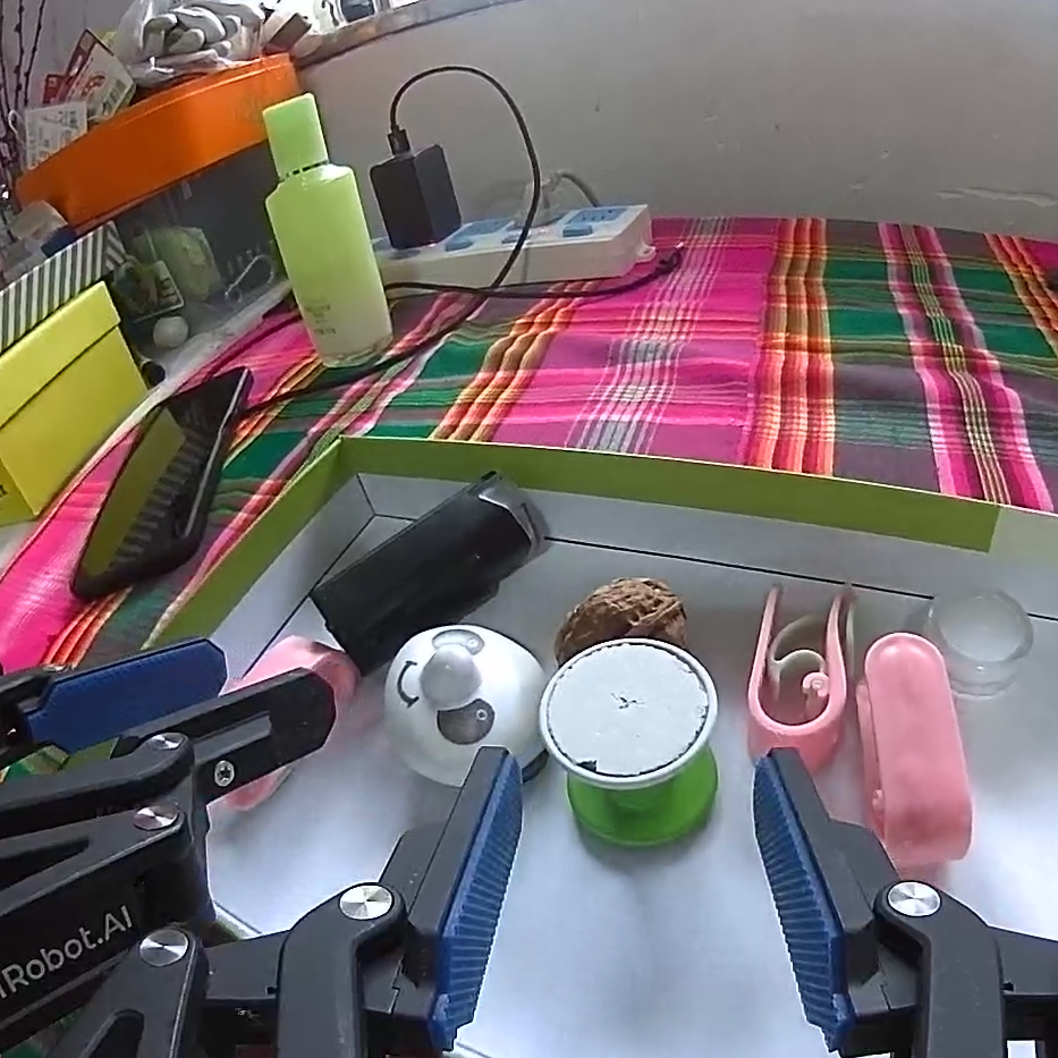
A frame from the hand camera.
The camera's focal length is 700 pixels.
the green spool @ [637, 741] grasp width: 3.0 cm.
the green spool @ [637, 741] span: 4.4 cm.
